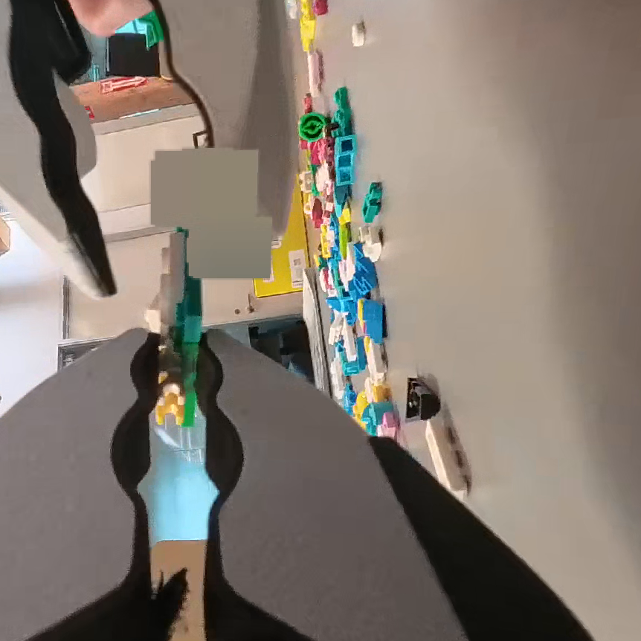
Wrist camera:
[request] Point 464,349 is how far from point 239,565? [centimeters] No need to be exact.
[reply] That's roughly 10 cm.
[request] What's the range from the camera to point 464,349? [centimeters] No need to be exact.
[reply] The depth is 16 cm.
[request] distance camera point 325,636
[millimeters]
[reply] Looks like 65 mm.
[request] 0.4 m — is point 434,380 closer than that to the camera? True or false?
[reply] True.
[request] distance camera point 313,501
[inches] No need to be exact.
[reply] Point 313,501 sits about 3 in away.
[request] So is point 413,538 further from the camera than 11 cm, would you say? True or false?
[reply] False.
